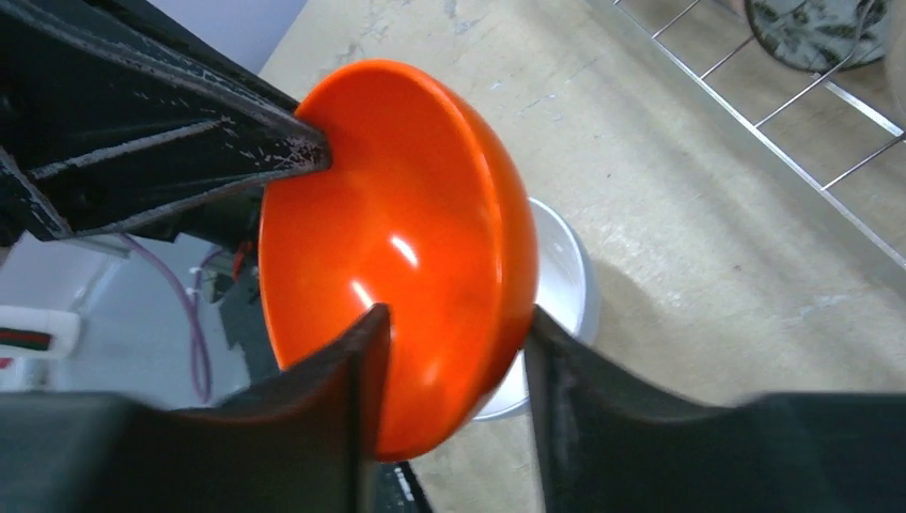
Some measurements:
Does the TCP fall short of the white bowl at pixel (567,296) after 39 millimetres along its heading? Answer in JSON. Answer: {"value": true}
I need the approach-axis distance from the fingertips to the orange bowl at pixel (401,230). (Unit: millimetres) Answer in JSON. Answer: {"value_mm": 34}
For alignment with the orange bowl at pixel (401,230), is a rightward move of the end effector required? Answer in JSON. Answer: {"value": false}
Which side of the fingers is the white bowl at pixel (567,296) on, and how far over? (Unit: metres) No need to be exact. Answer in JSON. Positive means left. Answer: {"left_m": -0.06}
